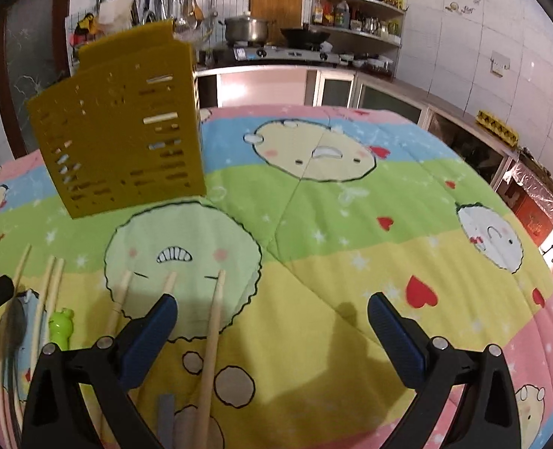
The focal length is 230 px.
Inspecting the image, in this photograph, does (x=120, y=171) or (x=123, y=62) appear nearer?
(x=123, y=62)

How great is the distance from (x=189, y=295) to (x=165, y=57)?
0.516ft

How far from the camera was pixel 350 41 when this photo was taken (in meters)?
1.48

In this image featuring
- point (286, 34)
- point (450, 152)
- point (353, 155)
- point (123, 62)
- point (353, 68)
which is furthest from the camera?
point (353, 68)

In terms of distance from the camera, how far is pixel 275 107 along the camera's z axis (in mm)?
341

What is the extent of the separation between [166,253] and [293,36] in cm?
150.8

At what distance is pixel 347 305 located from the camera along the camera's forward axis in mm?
126

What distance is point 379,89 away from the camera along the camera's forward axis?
44.00 inches

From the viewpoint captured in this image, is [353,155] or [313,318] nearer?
[313,318]

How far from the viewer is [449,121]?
3.116 ft

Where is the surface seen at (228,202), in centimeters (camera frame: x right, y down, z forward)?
(-3.9, -1.8, 18.6)

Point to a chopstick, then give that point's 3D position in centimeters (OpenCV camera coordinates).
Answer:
(212, 340), at (-3.4, 6.2, 10.9)

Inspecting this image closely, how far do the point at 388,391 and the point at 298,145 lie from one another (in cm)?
24.5

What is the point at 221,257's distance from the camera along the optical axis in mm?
147

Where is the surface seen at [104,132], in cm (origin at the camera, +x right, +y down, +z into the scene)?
(-13.1, -7.1, 13.0)

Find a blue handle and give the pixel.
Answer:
(165, 415)

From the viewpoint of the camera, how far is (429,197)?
7.80 inches

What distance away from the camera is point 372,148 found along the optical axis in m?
0.26

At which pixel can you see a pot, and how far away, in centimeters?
(247, 29), 88.6 centimeters

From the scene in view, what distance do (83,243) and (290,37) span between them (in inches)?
60.14

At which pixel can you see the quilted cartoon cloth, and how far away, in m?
[345,213], 0.179 m
